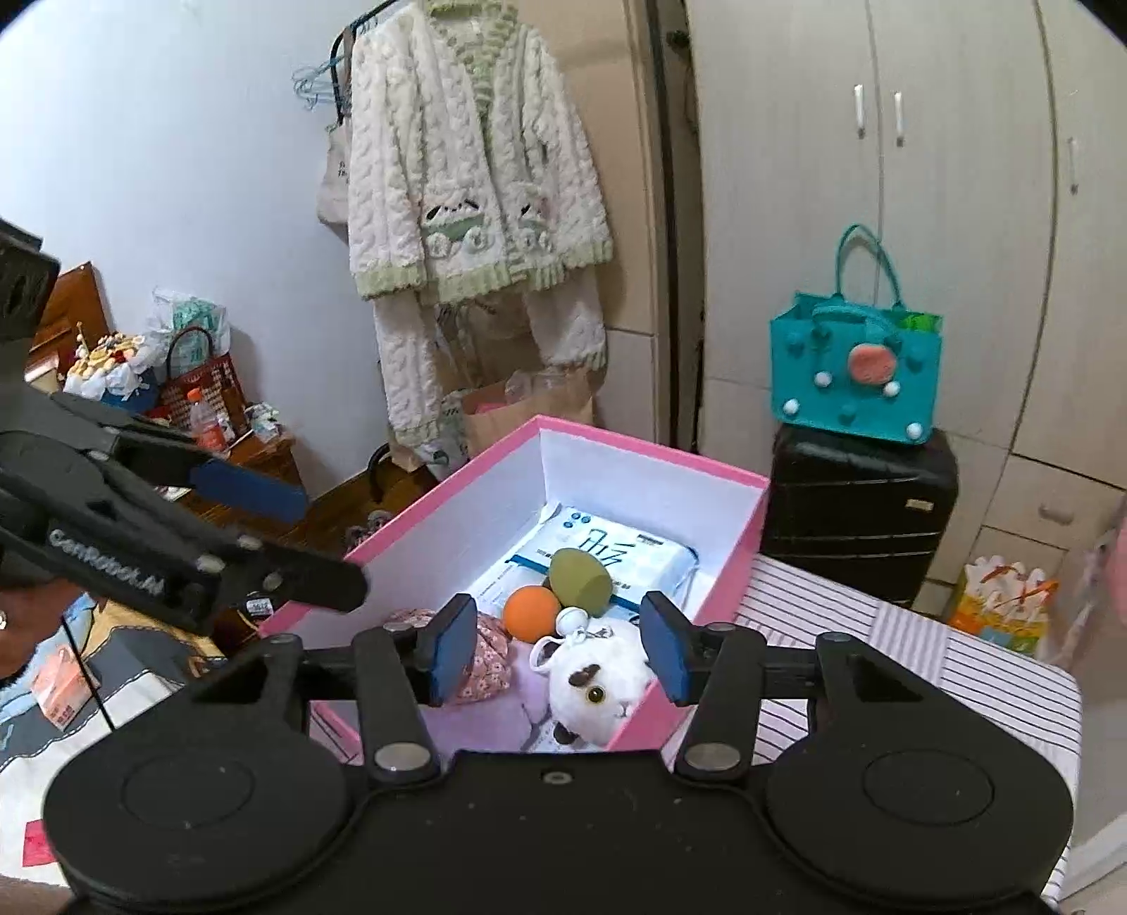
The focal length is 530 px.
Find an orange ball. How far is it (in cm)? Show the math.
Pixel: (530, 611)
Endpoints: (523, 641), (537, 585)
Size in pixels = √((537 - 523)² + (641 - 585)²) = 58 px
True size ≈ 3.9 cm
Distance = focal length · true size / size in pixels = 530 · 3.9 / 58 = 35.6 cm
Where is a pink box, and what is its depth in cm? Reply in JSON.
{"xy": [710, 506], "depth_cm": 38.1}
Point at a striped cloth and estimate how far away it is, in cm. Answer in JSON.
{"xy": [800, 614], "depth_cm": 37.2}
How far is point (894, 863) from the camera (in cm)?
3.3
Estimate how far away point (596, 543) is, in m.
0.415
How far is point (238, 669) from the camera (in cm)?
7.2
